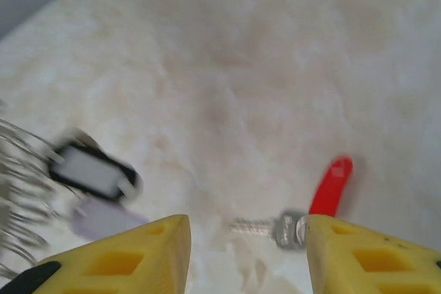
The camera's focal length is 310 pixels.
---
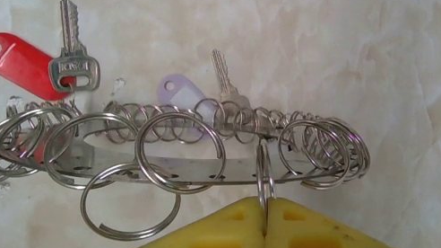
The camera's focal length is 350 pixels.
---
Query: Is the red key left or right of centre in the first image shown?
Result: Right.
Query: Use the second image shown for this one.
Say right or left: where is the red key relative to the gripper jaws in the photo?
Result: Left.
